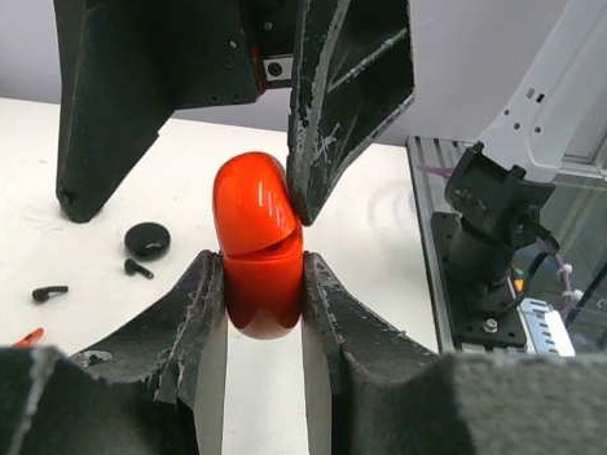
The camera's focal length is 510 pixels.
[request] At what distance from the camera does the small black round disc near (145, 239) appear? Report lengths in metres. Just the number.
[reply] 0.542
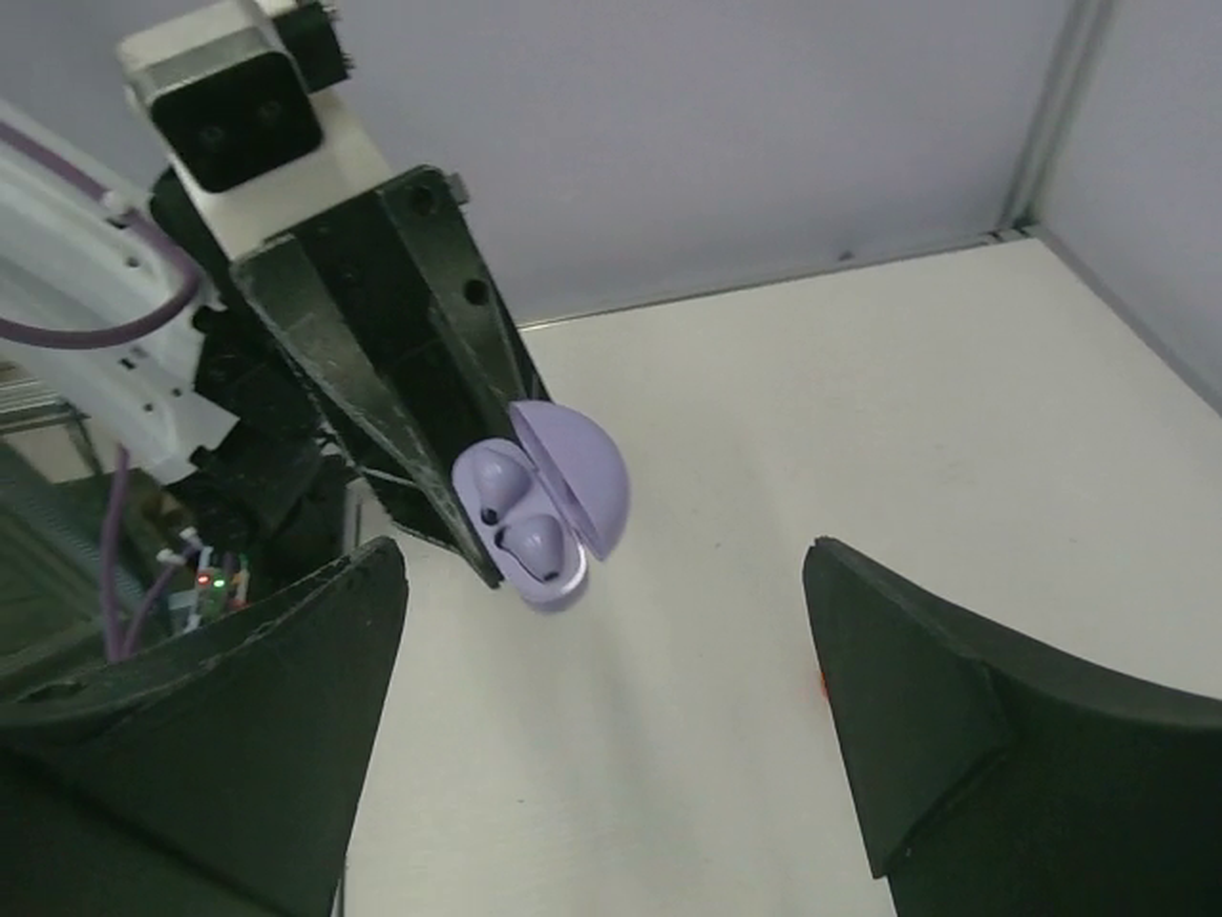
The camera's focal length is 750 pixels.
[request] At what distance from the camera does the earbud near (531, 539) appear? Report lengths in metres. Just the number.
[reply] 0.181
